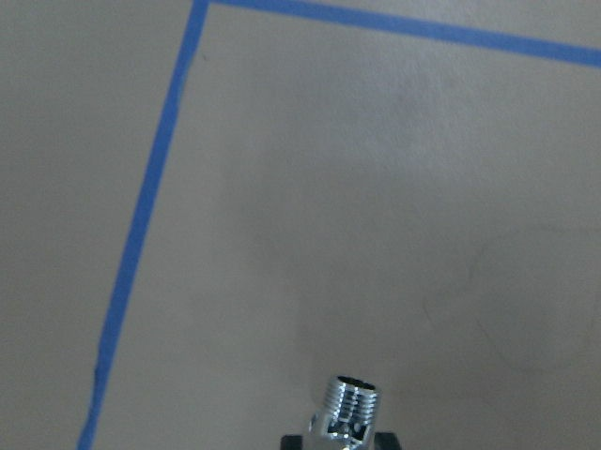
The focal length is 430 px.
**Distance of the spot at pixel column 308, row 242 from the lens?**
about 230 mm

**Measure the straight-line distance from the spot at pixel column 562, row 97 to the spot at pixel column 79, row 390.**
about 301 mm

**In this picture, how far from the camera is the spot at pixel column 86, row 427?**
about 226 mm

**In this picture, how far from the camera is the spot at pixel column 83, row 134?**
about 249 mm

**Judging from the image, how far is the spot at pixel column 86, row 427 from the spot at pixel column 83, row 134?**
about 160 mm

